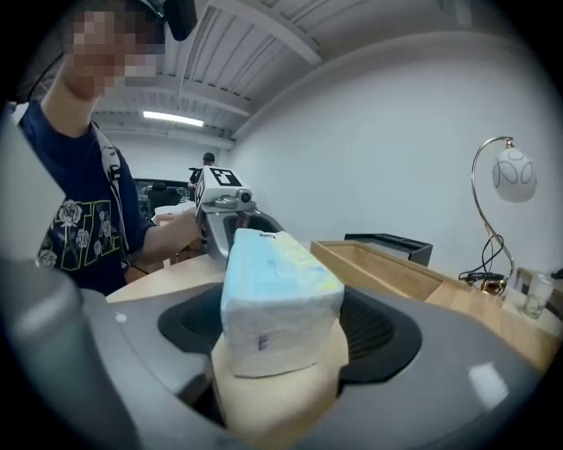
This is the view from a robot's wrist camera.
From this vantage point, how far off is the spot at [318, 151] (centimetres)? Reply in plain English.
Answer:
The estimated depth of the spot at [318, 151] from the camera is 130.4 centimetres.
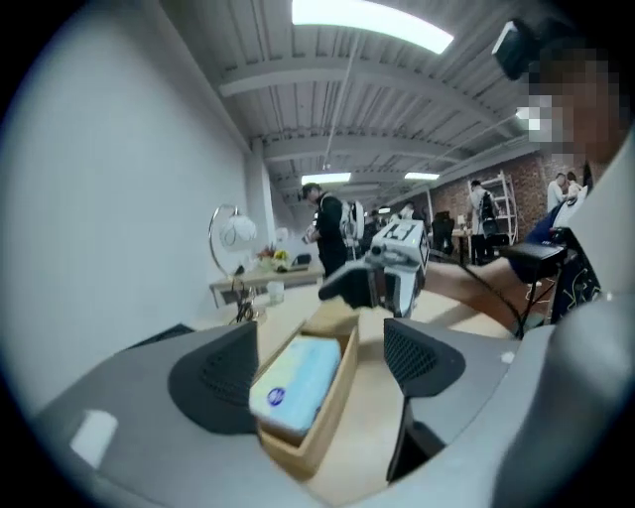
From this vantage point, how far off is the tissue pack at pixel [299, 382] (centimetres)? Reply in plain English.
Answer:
The estimated depth of the tissue pack at pixel [299, 382] from the camera is 14.0 centimetres.
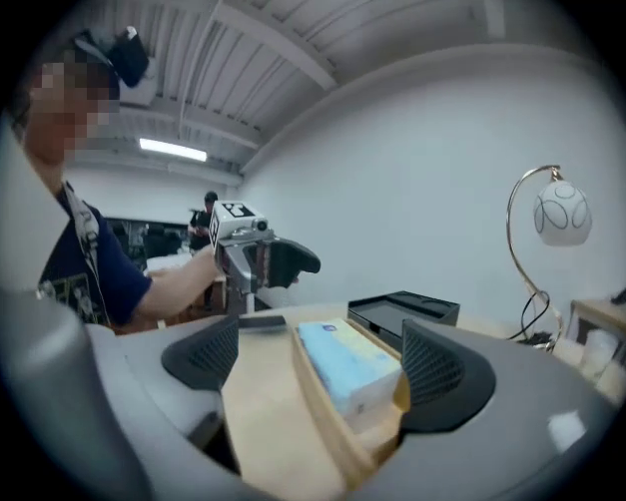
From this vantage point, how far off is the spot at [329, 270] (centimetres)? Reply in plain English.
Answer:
The estimated depth of the spot at [329, 270] from the camera is 139.1 centimetres.
